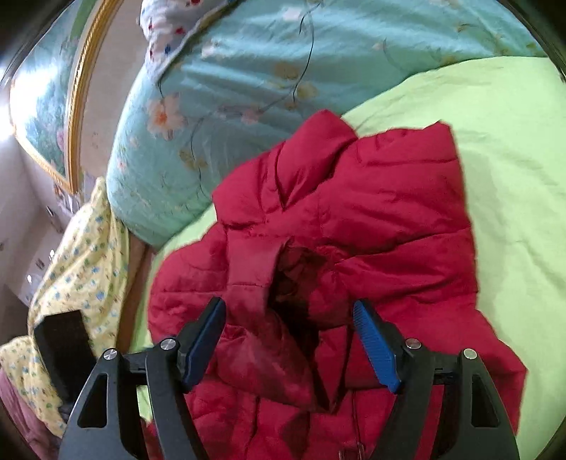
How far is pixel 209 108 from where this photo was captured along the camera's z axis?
307 mm

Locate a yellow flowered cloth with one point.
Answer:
(84,255)

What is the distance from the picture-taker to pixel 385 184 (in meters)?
0.124

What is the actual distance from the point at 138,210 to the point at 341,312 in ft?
2.246

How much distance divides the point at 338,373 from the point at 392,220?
0.102 m

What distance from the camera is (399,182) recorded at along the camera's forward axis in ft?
0.391

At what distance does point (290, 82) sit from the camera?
10.35 inches

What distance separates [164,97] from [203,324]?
1.337ft

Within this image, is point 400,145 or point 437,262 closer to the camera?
point 437,262

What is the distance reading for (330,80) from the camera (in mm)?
250

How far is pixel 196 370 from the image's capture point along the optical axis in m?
0.068

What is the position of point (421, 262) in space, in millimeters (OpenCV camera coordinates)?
(81, 12, 112)

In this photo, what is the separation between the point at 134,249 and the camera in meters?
0.691

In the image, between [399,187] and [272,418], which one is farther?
[272,418]

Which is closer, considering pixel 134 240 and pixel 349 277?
pixel 349 277

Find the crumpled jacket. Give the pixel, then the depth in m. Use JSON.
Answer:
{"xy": [382, 212], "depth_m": 0.124}

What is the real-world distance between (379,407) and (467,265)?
0.337ft

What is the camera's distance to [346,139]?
22.9 centimetres

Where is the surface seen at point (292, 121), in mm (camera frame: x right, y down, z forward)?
(10, -199, 320)
